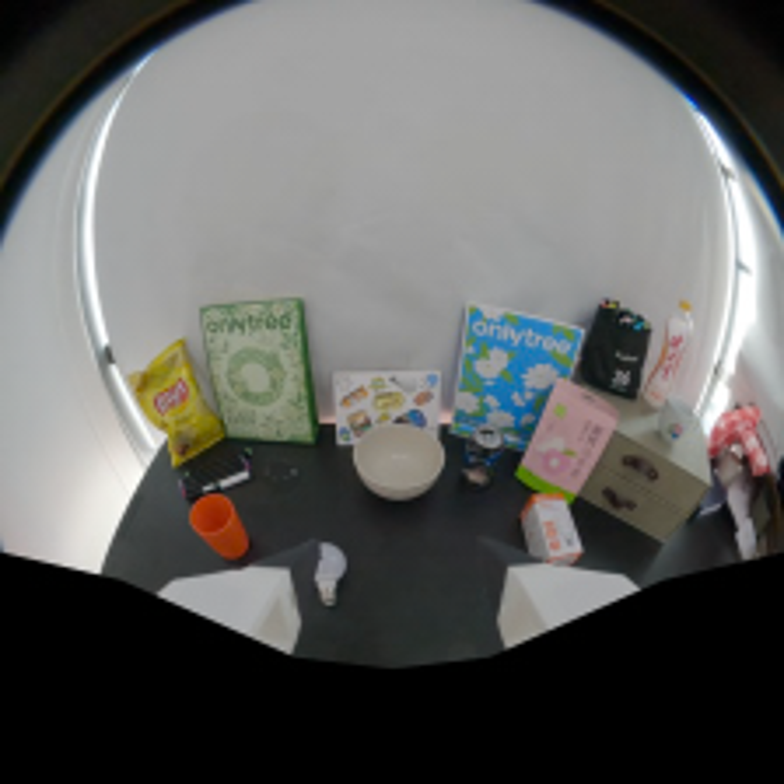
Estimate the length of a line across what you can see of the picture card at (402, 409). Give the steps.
Actual size: about 21.0 cm
Edges: (334, 409), (439, 409)
Size in the image = 439 - 334 = 105 px
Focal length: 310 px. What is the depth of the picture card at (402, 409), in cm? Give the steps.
Depth = focal length * actual size / size in the image = 310 * 21.0 / 105 = 62.0 cm
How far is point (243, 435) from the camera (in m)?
0.604
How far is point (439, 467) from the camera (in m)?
0.484
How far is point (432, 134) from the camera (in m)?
0.336
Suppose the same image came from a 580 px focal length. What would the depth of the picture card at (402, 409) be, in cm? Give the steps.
Depth = focal length * actual size / size in the image = 580 * 21.0 / 105 = 116.0 cm
